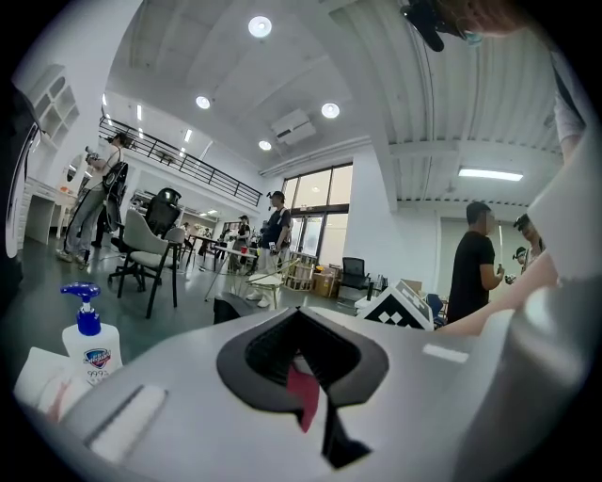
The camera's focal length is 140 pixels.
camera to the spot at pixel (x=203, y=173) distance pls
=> 4.787 meters
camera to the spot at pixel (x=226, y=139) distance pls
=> 5.063 meters
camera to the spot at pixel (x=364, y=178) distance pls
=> 3.871 meters
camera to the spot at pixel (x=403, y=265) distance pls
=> 2.803 meters
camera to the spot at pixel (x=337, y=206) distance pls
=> 4.537 meters
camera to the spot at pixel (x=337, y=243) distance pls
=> 4.302 meters
